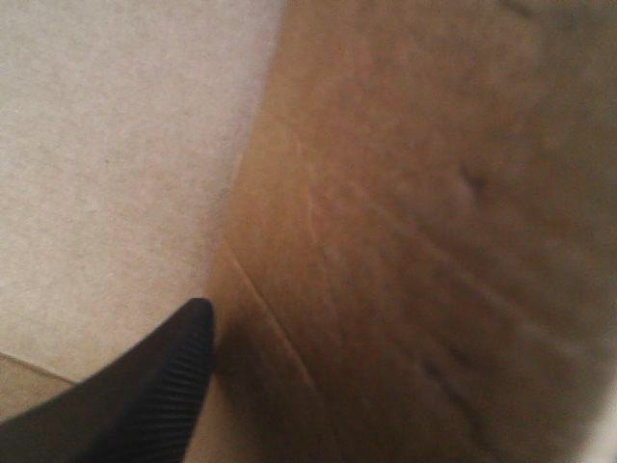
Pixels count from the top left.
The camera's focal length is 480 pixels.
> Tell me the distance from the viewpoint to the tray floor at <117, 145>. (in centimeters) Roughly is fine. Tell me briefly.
The tray floor at <117, 145> has a depth from the camera of 16 cm.
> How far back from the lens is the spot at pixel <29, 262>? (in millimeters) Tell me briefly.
The spot at pixel <29, 262> sits 178 mm from the camera.
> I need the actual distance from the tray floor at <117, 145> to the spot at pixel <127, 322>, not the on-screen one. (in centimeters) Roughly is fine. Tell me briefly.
Straight-line distance, the tray floor at <117, 145> to the spot at pixel <127, 322>: 7 cm.
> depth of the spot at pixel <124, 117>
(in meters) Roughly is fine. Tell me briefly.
The spot at pixel <124, 117> lies at roughly 0.15 m from the camera.
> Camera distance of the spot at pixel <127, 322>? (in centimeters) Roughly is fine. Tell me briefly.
From the viewpoint of this photo, the spot at pixel <127, 322> is 18 cm away.
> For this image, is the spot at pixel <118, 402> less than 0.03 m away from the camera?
no
